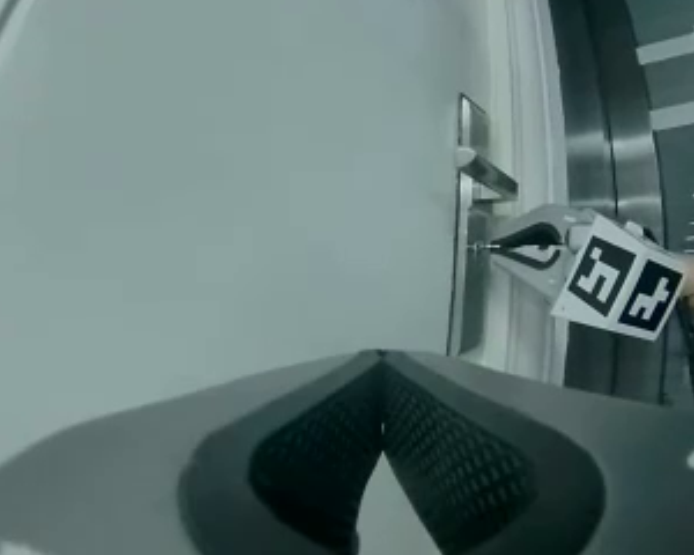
Q1. So how much further back is the point at 355,123 than the point at 218,190, then? In cm, please. Round it.
A1. 6 cm.

Q2. Let me know the depth of the point at 190,308. In cm, please. Round it.
A2. 22 cm.

Q3. Estimate how far the point at 343,77 lies from the point at 431,449 in the physical scene. In cm, please. Round it.
A3. 29 cm.

Q4. What's the depth of the point at 431,449 in this frame? In cm, please. Round it.
A4. 9 cm.

Q5. In terms of distance to the camera, which is greater: the point at 452,380 or the point at 160,243?
A5. The point at 160,243.

Q6. Does the point at 343,77 fall at a range of less than 16 cm from the camera? Reply YES or NO.
A6. NO.

